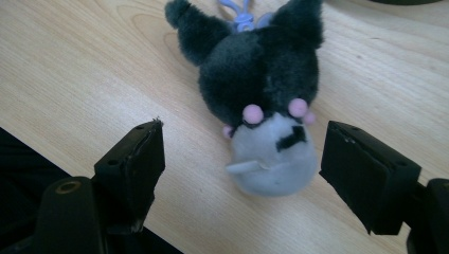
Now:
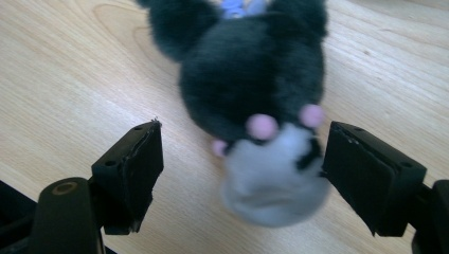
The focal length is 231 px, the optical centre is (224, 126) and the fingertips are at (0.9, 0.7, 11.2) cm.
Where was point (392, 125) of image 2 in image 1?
[380, 118]
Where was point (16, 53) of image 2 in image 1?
[67, 53]
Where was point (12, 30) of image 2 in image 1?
[64, 34]
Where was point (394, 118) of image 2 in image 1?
[382, 112]
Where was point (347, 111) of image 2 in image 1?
[342, 106]
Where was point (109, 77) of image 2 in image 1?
[143, 74]
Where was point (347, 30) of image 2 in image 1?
[343, 38]
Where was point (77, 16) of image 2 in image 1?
[118, 23]
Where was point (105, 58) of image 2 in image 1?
[139, 58]
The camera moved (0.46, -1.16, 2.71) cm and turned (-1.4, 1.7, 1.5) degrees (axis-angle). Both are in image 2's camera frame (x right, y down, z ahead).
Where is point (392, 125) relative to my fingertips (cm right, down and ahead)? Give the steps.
In image 1: (380, 118)
Lens distortion: small
With the camera's turn undone = (380, 118) rotated by (1.4, -1.7, -1.5) degrees = (370, 109)
Parallax in x = 370 - 392 = -22 px
Pixels from centre = 370 - 224 = 146 px
Depth = (focal length * move right - pixels from centre * move ahead) / parallax = (231 * 0.46 - 146 * 2.71) / (-22) = (106.26 - 395.66) / (-22) = -289.4 / (-22) = 13.2 cm
Right of the camera = (x - centre x) * depth / focal length = (392 - 224) * 13.2 / 231 = 9.6 cm
Down from the camera = (y - centre y) * depth / focal length = (125 - 126) * 13.2 / 231 = -0.1 cm
From the fingertips = (right, down, depth) - fingertips = (9.6, -0.1, 13.2) - (0.9, 0.7, 11.2) = (8.7, -0.8, 2.0) cm
Between the fingers? no
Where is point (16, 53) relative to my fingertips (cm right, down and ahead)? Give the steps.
In image 1: (67, 53)
Lens distortion: small
With the camera's turn undone = (67, 53) rotated by (1.4, -1.7, -1.5) degrees = (53, 49)
Parallax in x = 53 - 16 = 37 px
Pixels from centre = 53 - 224 = -171 px
Depth = (focal length * move right - pixels from centre * move ahead) / parallax = (231 * 0.46 - (-171) * 2.71) / 37 = (106.26 - (-463.41)) / 37 = 569.67 / 37 = 15.4 cm
Right of the camera = (x - centre x) * depth / focal length = (16 - 224) * 15.4 / 231 = -13.9 cm
Down from the camera = (y - centre y) * depth / focal length = (53 - 126) * 15.4 / 231 = -4.9 cm
From the fingertips = (right, down, depth) - fingertips = (-13.9, -4.9, 15.4) - (0.9, 0.7, 11.2) = (-14.8, -5.6, 4.2) cm
Between the fingers? no
